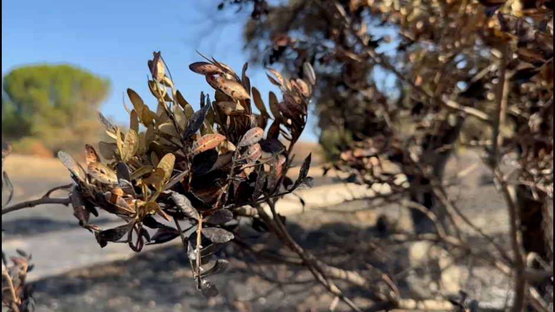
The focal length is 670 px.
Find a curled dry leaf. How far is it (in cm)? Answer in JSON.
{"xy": [228, 87], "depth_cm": 61.7}
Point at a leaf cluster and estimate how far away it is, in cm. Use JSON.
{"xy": [191, 162], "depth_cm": 60.3}
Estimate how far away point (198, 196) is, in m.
0.63
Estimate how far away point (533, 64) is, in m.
0.81
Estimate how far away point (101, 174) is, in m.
0.59
